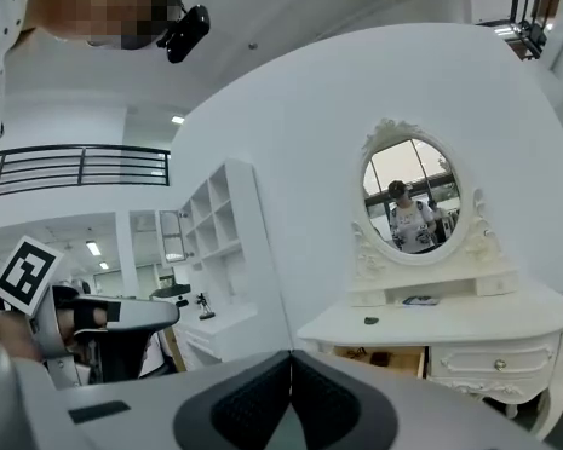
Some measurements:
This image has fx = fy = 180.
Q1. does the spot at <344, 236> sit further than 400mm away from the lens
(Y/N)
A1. Y

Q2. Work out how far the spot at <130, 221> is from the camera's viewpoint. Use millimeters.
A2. 2459

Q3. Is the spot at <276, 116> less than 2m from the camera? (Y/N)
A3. Y

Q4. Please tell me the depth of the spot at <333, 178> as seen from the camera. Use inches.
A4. 40.9

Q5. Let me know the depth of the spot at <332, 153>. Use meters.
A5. 1.040

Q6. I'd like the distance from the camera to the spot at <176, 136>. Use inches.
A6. 118.6

